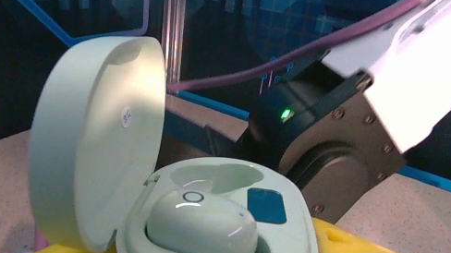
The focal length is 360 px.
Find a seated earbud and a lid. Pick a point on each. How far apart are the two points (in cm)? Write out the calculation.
Seated earbud: at (205, 226), depth ≈ 6.9 cm
Lid: at (100, 111), depth ≈ 7.5 cm
Offset in the image plane ≈ 3.1 cm
Depth offset = 7.5 - 6.9 = 0.6 cm
Straight-line distance = sqrt(offset in the image plane^2 + depth offset^2) = sqrt(3.1^2 + 0.6^2) = 3.2 cm
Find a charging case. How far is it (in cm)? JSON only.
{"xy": [96, 187], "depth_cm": 7.4}
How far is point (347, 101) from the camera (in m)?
0.172
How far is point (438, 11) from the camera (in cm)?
17.9
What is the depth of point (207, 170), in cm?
10.2
